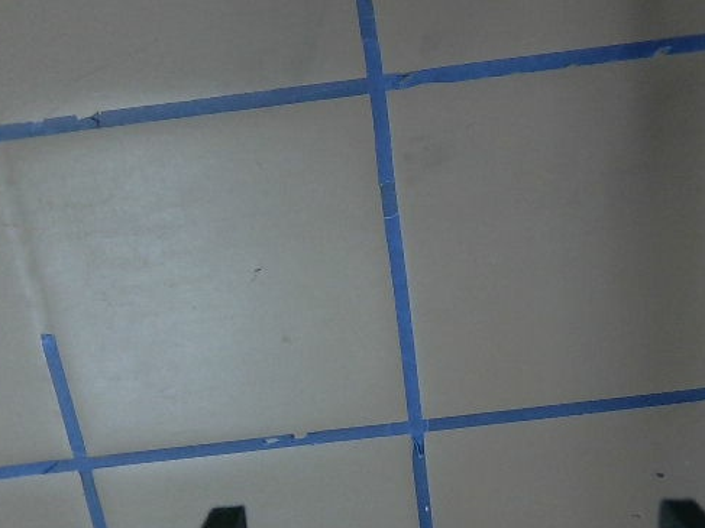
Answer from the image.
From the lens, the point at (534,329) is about forty-six centimetres away.
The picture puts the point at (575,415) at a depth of forty-seven centimetres.
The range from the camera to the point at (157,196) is forty-five centimetres.
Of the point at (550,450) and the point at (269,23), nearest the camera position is the point at (269,23).
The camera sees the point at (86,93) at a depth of forty-four centimetres.
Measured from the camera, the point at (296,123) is forty-three centimetres away.
